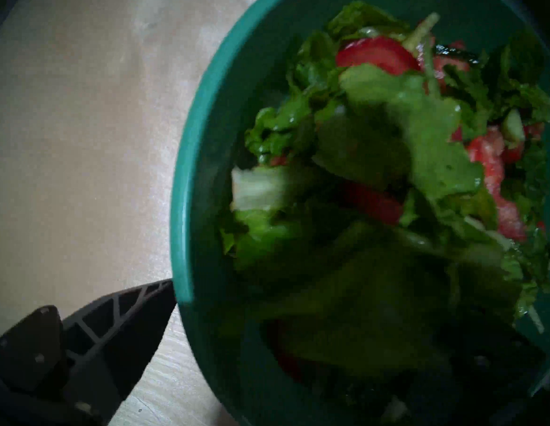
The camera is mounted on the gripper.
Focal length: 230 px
How far is the point at (x=78, y=189) from where the picture was taken? (Unit: inches) -> 5.5 inches
distance from camera to the point at (x=207, y=25)? (Unit: inches) -> 5.3 inches
what's the real distance the point at (x=242, y=7) to the point at (x=217, y=7)
(Unit: inches) -> 0.7 inches
depth of the point at (x=217, y=7)
(Unit: inches) -> 5.3 inches
